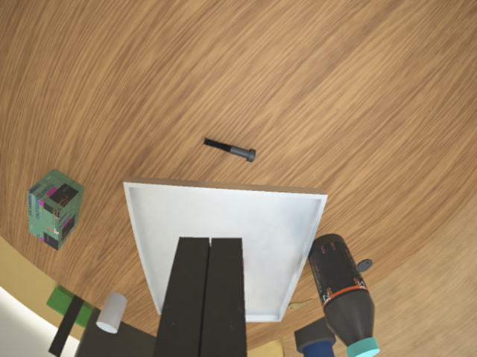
In this image, the bottle at column 343, row 295 sits on the gripper's right.
From the viewpoint of this photo, the tray at column 250, row 218 is 253 mm away.
If you compare the key at column 364, row 265 and the bolt at column 232, row 149, the one nearest the gripper jaws is the bolt.
Measured from the fingertips, the spot at pixel column 40, row 44 is 267 mm away.
In the gripper's forward direction, the gap from the tips to the box at column 54, row 207 measures 79 mm.
The off-center distance of the key at column 298, row 304 from the gripper centerline is 111 mm to the right.
Along its own axes, the gripper should go toward the cylinder at column 112, row 312 by 189 mm to the left and 256 mm down.
